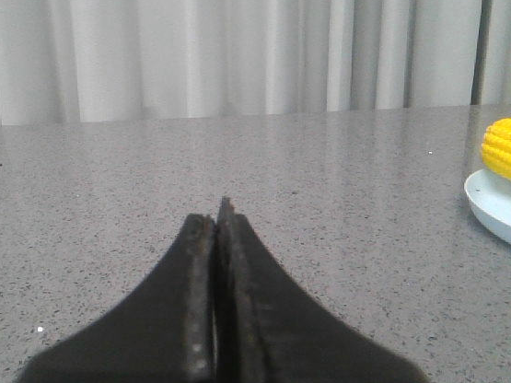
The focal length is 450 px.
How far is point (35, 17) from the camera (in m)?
0.722
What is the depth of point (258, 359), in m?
0.063
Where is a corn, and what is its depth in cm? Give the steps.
Location: (496, 147)
Edges: (496, 121), (496, 172)
Size in the image = 172 - 121 = 51 px
Actual size ≈ 4.6 cm
Depth = focal length * actual size / size in the image = 450 * 4.6 / 51 = 40.6 cm
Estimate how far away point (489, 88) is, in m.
0.772
